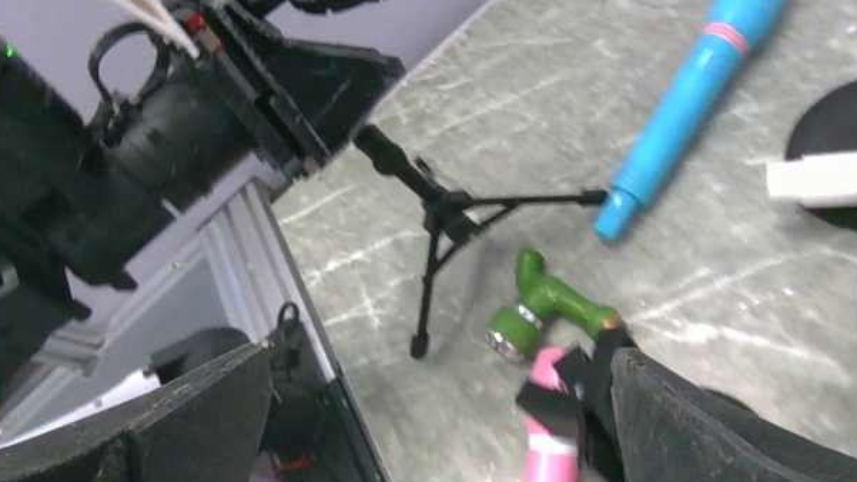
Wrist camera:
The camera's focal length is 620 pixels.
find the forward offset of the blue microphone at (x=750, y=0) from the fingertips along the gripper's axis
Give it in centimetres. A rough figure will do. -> About 37 cm along the axis.
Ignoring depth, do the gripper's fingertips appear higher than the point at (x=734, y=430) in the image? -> Yes.
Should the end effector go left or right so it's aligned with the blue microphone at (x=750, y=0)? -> Confirmed: right.
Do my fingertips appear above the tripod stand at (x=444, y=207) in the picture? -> No.
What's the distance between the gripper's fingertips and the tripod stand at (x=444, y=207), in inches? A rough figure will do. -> Distance is 12 in.
